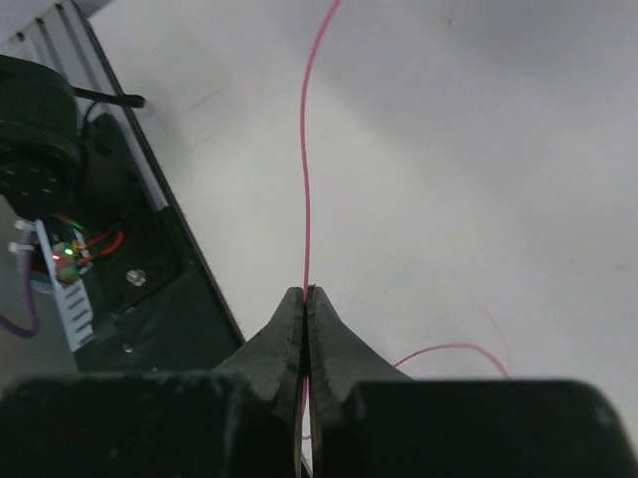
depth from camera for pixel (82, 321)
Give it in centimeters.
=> ~35.1 cm
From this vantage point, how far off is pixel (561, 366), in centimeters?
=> ~25.3 cm
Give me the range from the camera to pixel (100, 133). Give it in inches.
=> ~16.1 in
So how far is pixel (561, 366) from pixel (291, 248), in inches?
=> ~7.5 in
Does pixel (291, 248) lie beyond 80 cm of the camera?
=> no
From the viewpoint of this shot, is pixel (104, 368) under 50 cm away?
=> yes
